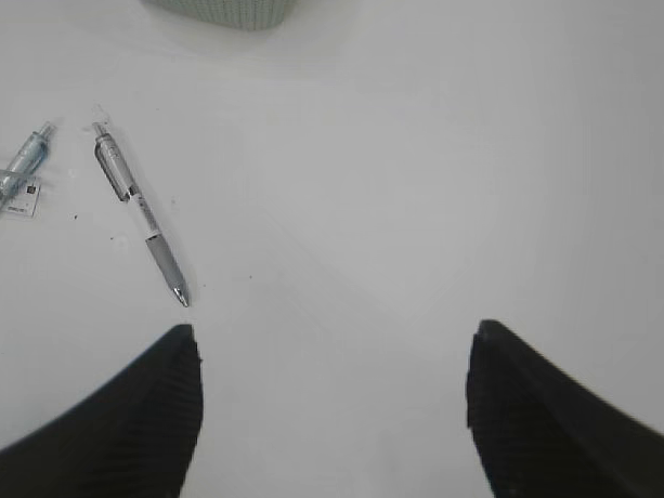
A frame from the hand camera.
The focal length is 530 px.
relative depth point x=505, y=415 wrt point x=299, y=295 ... -30.3 cm.
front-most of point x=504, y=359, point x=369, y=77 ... Point x=504, y=359.
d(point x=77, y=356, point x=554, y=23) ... 45.9 cm.
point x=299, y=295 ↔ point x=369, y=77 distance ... 18.3 cm.
